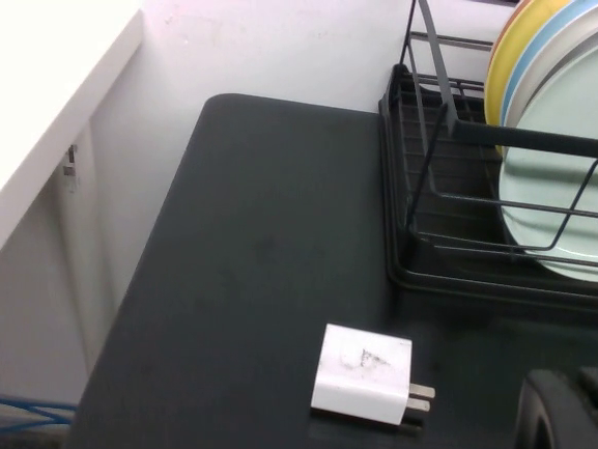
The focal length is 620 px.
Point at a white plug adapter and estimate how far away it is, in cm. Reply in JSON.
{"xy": [363, 374], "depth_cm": 35.7}
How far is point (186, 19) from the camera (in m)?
0.671
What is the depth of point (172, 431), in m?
0.343
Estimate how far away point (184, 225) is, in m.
0.486
